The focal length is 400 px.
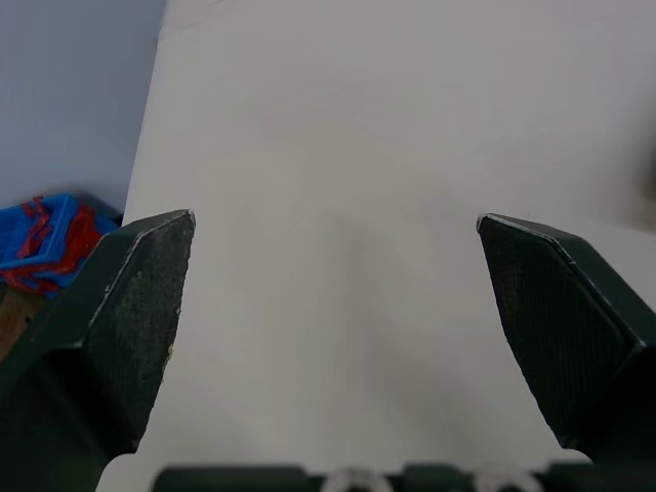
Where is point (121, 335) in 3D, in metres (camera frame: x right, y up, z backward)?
(-0.032, -0.014, -0.062)

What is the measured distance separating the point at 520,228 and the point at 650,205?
93 millimetres

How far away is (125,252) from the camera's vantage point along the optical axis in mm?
67

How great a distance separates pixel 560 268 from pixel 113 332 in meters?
0.07

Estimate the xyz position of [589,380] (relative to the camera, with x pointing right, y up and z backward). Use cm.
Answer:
(4.1, -2.1, -6.2)

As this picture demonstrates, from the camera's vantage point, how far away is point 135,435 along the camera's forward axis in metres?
0.07

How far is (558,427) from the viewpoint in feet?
0.23

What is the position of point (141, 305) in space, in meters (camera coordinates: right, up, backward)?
(-0.032, -0.010, -0.069)

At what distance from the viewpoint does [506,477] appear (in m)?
0.05

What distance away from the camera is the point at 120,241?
7.0cm

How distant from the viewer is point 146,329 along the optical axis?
7.0cm

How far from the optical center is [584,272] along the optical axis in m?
0.07

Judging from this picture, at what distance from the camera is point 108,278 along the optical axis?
6.2 centimetres

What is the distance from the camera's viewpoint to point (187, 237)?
96 mm
